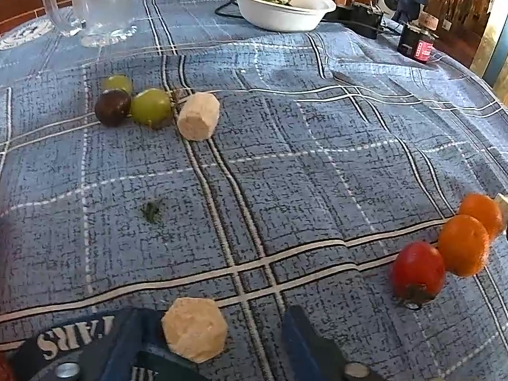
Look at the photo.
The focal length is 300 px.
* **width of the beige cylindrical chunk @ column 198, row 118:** 2.4 centimetres
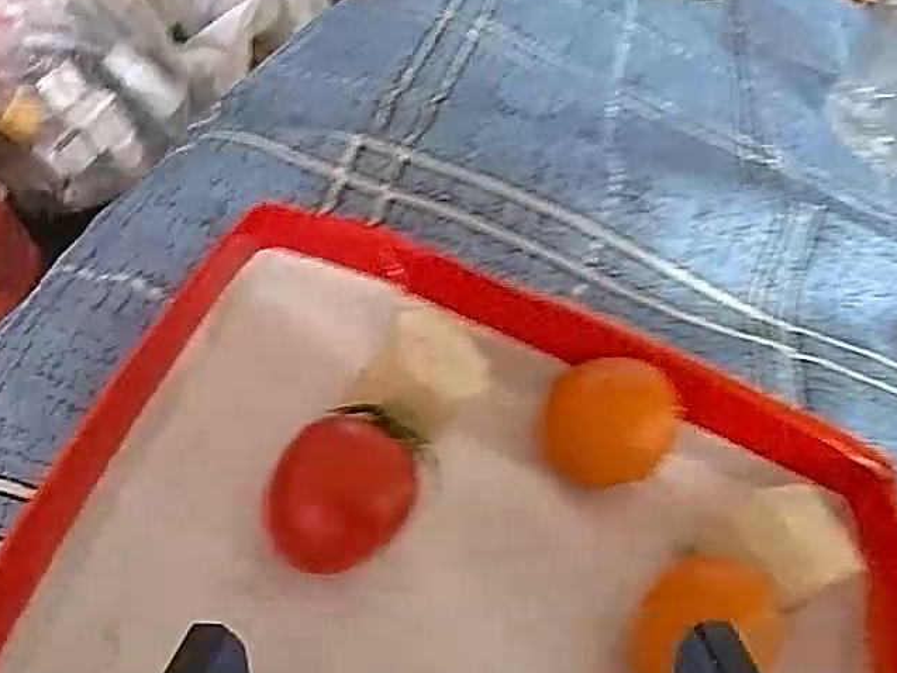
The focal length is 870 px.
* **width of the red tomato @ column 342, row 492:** 3.5 centimetres
